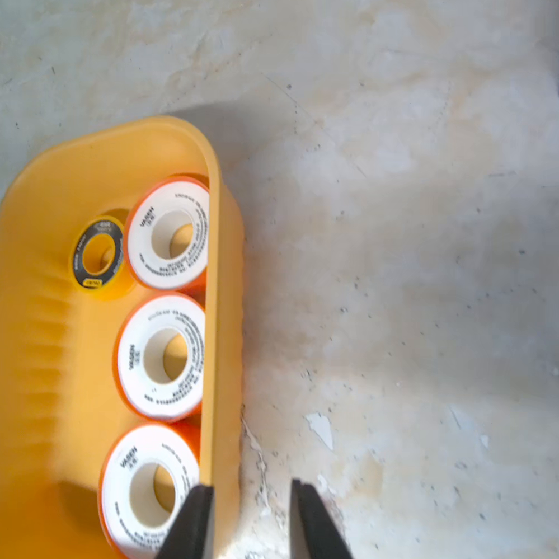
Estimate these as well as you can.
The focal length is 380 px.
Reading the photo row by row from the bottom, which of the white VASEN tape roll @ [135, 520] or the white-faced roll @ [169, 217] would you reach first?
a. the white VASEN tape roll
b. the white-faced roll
a

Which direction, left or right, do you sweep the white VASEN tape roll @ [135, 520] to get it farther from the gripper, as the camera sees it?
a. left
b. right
a

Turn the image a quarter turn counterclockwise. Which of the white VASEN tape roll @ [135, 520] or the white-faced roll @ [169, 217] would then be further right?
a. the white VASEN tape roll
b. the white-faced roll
a

